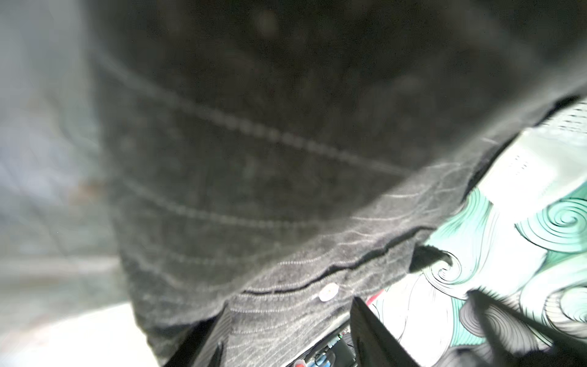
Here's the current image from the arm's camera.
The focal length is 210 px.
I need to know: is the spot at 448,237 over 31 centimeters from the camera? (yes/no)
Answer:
yes
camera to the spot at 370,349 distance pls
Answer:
approx. 7.2 centimeters
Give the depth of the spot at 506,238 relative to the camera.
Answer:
approx. 58.3 centimeters
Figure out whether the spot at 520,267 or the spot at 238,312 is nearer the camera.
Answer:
the spot at 238,312
